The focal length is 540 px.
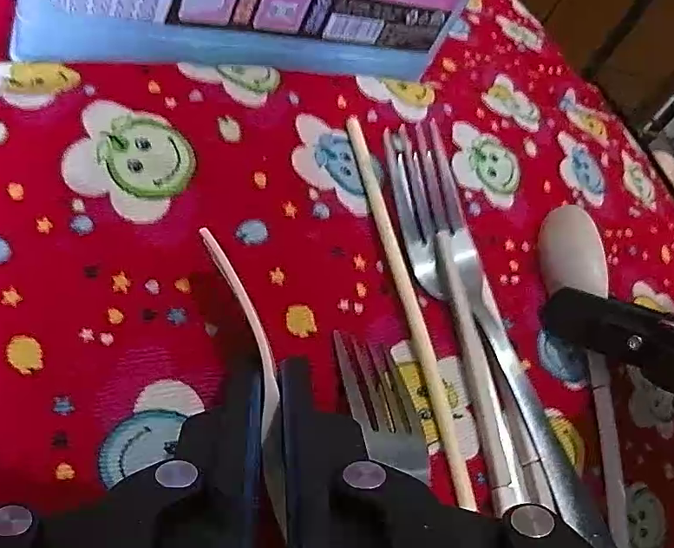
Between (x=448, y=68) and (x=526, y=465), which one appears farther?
(x=448, y=68)

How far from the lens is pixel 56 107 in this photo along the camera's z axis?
0.140 metres

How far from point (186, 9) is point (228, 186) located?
67 mm

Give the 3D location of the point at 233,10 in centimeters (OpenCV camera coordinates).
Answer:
(-3.5, -9.2, 16.9)

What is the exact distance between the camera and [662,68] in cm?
69.1

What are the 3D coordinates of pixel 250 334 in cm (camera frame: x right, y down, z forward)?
(-2.3, 1.6, 14.0)

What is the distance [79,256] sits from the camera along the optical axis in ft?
0.424

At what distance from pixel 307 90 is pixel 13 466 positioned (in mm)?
161

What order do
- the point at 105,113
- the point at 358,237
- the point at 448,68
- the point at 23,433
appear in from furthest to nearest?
the point at 448,68
the point at 358,237
the point at 105,113
the point at 23,433

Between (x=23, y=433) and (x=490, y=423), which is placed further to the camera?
(x=490, y=423)

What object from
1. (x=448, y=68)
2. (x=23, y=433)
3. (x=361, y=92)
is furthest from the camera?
(x=448, y=68)

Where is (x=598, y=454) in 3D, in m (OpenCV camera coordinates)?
(0.094, 0.065, 0.167)

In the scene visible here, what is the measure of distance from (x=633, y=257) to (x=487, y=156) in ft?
0.314

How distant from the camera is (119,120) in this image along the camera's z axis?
0.147m

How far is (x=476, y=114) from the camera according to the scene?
9.16 inches

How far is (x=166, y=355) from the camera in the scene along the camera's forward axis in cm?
12.7

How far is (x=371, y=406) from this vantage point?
138mm

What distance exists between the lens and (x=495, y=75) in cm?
29.6

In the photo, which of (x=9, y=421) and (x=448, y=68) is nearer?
(x=9, y=421)

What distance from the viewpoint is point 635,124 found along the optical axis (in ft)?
2.438

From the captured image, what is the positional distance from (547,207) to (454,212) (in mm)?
73

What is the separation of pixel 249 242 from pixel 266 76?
70mm

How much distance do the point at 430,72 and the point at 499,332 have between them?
0.162m
